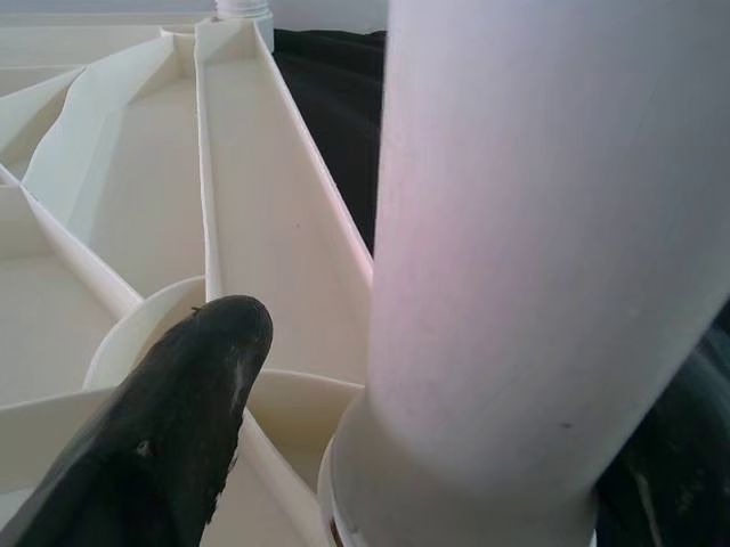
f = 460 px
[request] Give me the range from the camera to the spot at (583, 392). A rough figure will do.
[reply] Its depth is about 0.05 metres.
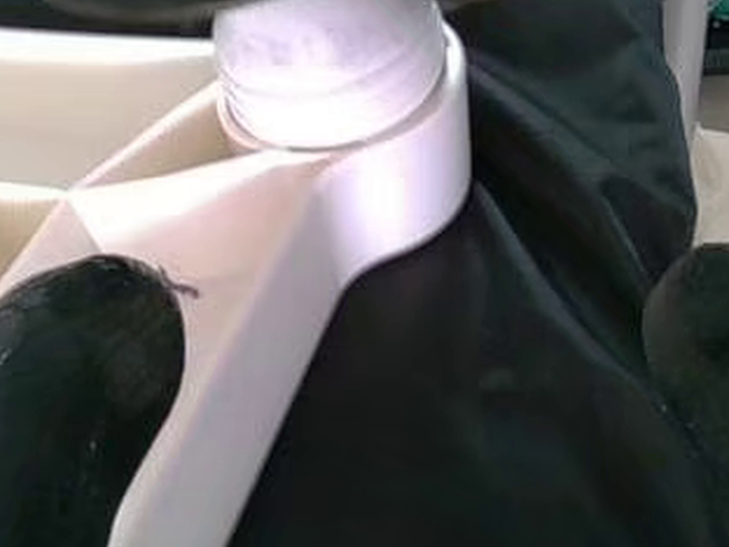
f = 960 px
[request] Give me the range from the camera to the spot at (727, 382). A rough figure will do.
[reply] Its depth is about 0.09 metres.
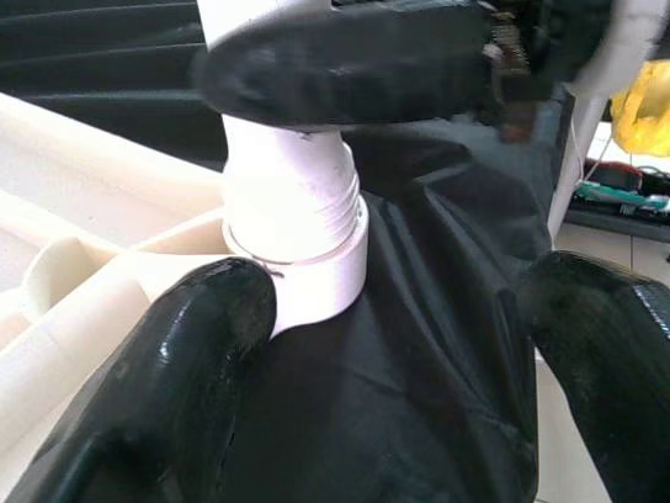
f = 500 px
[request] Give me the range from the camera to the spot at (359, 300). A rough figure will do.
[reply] Its depth is about 0.24 metres.
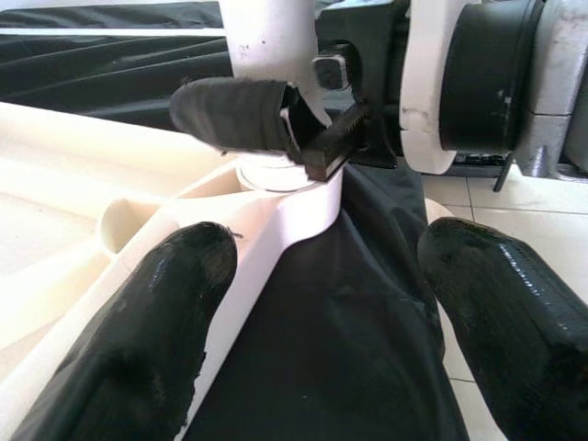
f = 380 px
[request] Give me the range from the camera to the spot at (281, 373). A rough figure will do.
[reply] Its depth is about 0.16 metres.
